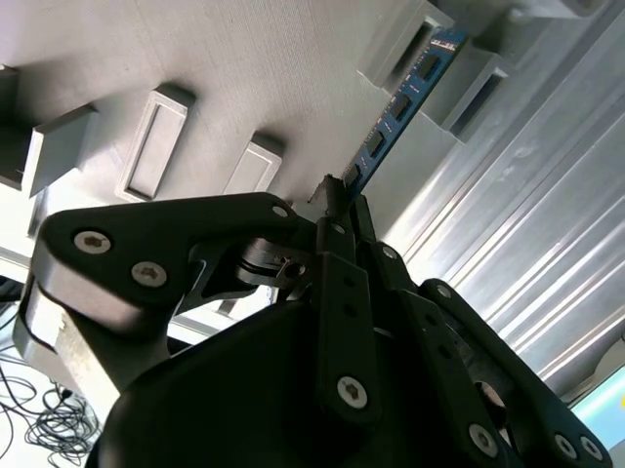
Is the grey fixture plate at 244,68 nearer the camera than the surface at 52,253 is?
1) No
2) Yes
1

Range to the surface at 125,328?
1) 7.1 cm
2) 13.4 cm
1

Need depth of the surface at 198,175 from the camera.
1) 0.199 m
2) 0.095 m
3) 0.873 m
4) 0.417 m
1

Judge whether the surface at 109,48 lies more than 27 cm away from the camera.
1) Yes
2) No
2

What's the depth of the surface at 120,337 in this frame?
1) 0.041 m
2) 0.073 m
2

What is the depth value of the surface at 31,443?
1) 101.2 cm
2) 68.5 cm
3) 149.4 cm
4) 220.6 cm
3

